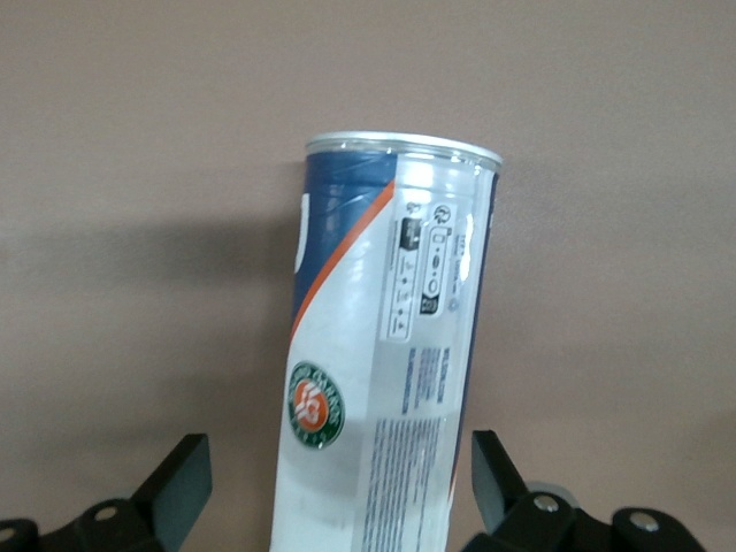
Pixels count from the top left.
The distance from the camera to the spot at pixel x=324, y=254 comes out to 5.7 inches.
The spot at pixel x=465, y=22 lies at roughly 8.1 inches from the camera.
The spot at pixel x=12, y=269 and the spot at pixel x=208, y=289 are 3.7 inches apart.
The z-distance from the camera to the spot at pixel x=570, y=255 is 8.5 inches.
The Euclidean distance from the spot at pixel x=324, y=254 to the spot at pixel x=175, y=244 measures 4.0 inches.
